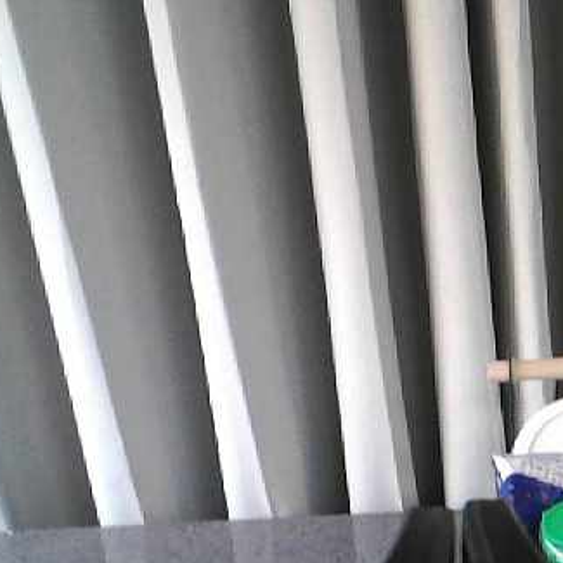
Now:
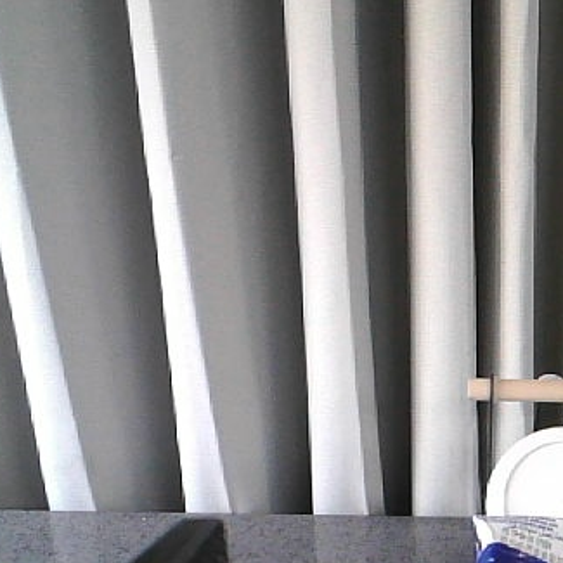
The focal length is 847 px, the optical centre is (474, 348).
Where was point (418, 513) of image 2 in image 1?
[452, 506]
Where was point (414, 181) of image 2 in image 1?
[427, 184]
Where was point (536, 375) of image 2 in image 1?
[553, 357]
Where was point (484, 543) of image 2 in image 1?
[504, 474]
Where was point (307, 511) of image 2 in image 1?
[345, 512]
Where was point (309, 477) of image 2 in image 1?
[344, 480]
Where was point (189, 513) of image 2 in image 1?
[232, 520]
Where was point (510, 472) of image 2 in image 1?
[531, 439]
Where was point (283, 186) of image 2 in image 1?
[304, 201]
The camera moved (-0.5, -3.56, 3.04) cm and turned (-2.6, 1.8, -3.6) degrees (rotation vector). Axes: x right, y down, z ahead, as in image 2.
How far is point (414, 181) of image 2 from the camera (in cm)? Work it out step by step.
Match in image 1: (427, 184)
Lens distortion: small
Without the rotation = (427, 184) rotated by (2.6, -1.8, 3.6) degrees = (411, 140)
Shift in y = 140 − 181 = -41 px
Pixels from centre = 140 − 348 = -208 px
Depth = (focal length × move down − pixels from centre × move ahead) ÷ shift = (847 × (-3.56) − (-208) × 3.04) ÷ (-41) = (-3015.32 − (-632.32)) ÷ (-41) = -2383 ÷ (-41) = 58.1 cm
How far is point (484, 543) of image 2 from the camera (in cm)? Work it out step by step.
Match in image 1: (504, 474)
Lens distortion: small
Without the rotation = (504, 474) rotated by (2.6, -1.8, 3.6) degrees = (471, 436)
Shift in y = 436 − 543 = -107 px
Pixels from centre = 436 − 348 = 88 px
Depth = (focal length × move down − pixels from centre × move ahead) ÷ shift = (847 × (-3.56) − 88 × 3.04) ÷ (-107) = (-3015.32 − 267.52) ÷ (-107) = -3282.84 ÷ (-107) = 30.7 cm
